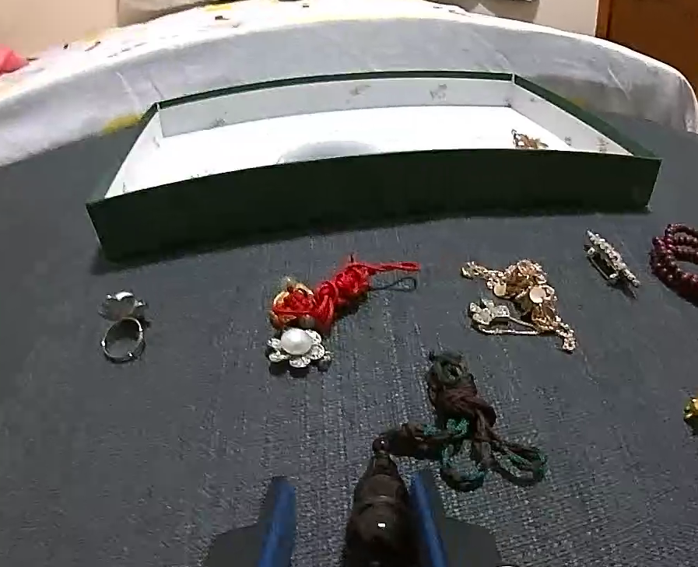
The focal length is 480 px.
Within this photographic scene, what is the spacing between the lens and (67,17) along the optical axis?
1.555 metres

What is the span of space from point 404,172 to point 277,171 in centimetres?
6.1

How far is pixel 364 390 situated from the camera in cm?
15.4

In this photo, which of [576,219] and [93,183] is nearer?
[576,219]

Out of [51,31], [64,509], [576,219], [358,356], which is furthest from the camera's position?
[51,31]

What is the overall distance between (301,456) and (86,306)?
13.3 centimetres

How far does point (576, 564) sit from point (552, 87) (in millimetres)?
633

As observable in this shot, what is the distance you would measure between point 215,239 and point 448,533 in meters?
0.188

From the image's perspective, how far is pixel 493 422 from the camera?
0.136m

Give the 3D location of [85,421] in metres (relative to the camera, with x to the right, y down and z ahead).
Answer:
(-0.094, 0.045, 0.145)

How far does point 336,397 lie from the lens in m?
0.152

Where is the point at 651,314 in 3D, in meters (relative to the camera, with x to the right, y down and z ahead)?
(0.135, 0.008, 0.183)

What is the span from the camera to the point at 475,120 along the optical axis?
38.7 centimetres

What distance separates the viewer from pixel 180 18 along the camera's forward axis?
130.8 centimetres

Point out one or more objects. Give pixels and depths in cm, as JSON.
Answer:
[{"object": "green tray", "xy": [370, 197], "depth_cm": 23.6}, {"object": "dark tassel pendant", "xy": [382, 528], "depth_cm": 10.1}]

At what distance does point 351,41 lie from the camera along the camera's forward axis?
0.545m

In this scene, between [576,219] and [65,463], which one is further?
[576,219]

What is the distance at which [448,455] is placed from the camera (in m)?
0.130
